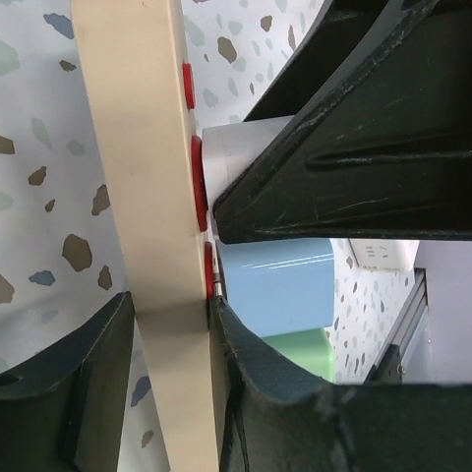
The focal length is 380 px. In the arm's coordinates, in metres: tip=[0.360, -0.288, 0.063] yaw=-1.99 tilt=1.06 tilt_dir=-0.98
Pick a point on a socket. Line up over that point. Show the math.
Socket: pixel (145, 167)
Going straight down, the gripper lands at: (168, 302)
Error right in the image ≈ -0.023 m
Error up in the image ≈ 0.048 m
Image right, in the arm's axes = (cos(yaw), sin(yaw)) = (cos(-1.99), sin(-1.99)) = (-0.407, -0.913)
Image up, in the arm's axes = (-sin(yaw), cos(yaw)) = (0.913, -0.407)
Move = error right × image right + error up × image up = -0.023 × (-0.407, -0.913) + 0.048 × (0.913, -0.407) = (0.053, 0.001) m
New position = tip + move = (0.360, -0.288) + (0.053, 0.001) = (0.413, -0.287) m
Distance to move = √(0.053² + 0.001²) = 0.053 m
Lined up before moving (within 0.02 m)? 0.053 ≥ 0.02, so no
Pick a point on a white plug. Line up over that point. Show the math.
White plug: pixel (238, 147)
Going straight down, the gripper lands at: (168, 302)
Error right in the image ≈ 0.002 m
Error up in the image ≈ 0.055 m
Image right, in the arm's axes = (cos(yaw), sin(yaw)) = (cos(-1.99), sin(-1.99)) = (-0.407, -0.913)
Image up, in the arm's axes = (-sin(yaw), cos(yaw)) = (0.913, -0.407)
Move = error right × image right + error up × image up = 0.002 × (-0.407, -0.913) + 0.055 × (0.913, -0.407) = (0.049, -0.024) m
New position = tip + move = (0.360, -0.288) + (0.049, -0.024) = (0.409, -0.312) m
Distance to move = √(0.049² + (-0.024)²) = 0.055 m
Lined up before moving (within 0.02 m)? 0.055 ≥ 0.02, so no
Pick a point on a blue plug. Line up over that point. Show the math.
Blue plug: pixel (278, 286)
Going straight down, the gripper lands at: (168, 302)
Error right in the image ≈ 0.025 m
Error up in the image ≈ 0.007 m
Image right, in the arm's axes = (cos(yaw), sin(yaw)) = (cos(-1.99), sin(-1.99)) = (-0.407, -0.913)
Image up, in the arm's axes = (-sin(yaw), cos(yaw)) = (0.913, -0.407)
Move = error right × image right + error up × image up = 0.025 × (-0.407, -0.913) + 0.007 × (0.913, -0.407) = (-0.004, -0.026) m
New position = tip + move = (0.360, -0.288) + (-0.004, -0.026) = (0.356, -0.314) m
Distance to move = √((-0.004)² + (-0.026)²) = 0.026 m
Lined up before moving (within 0.02 m)? 0.026 ≥ 0.02, so no
